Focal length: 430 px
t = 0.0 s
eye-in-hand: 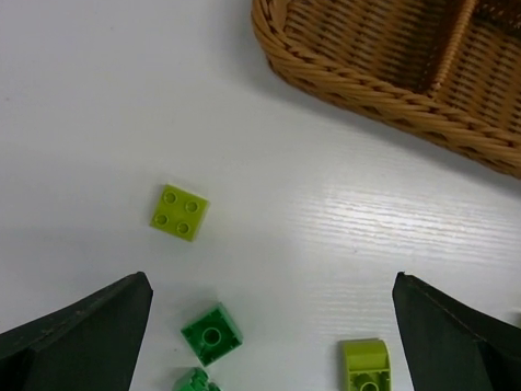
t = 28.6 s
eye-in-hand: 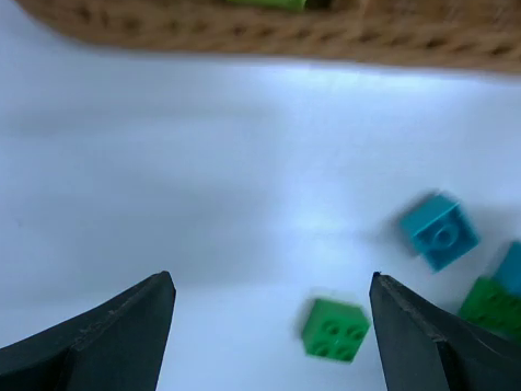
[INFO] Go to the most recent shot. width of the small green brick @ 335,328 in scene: 38 mm
